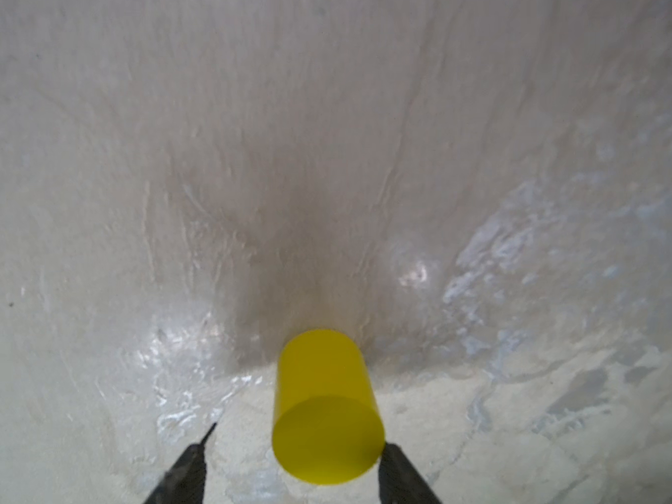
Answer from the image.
whats the distance gripper tips -> the yellow cylinder
A rough figure will do.
=> 21 millimeters
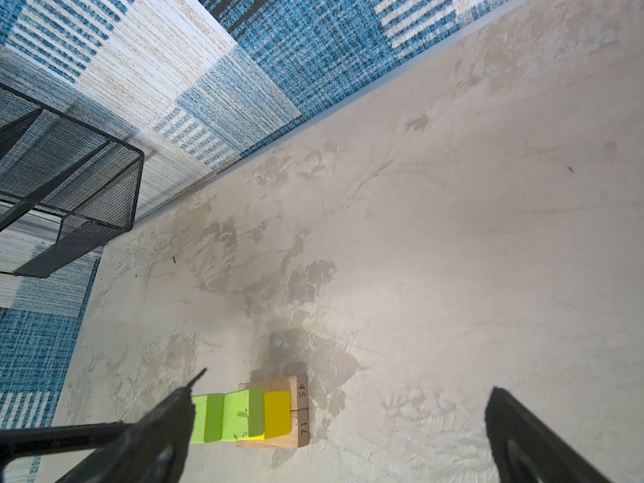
whats the distance gripper tips -> the lime-green wooden block seen at column 207, row 429
A rough figure will do.
=> 172 millimeters
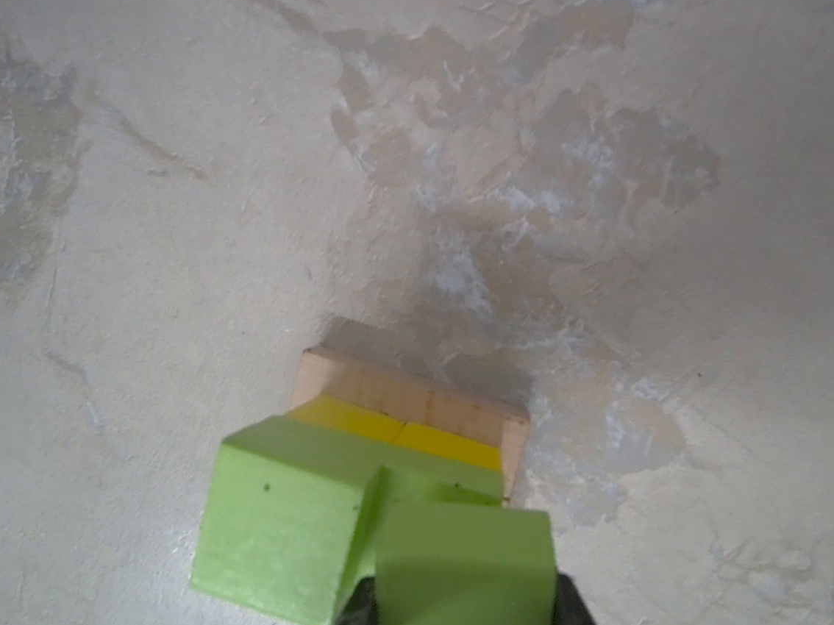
whats the distance gripper tips -> the lime-green wooden block seen at column 468, row 576
A rough figure will do.
=> 14 millimeters
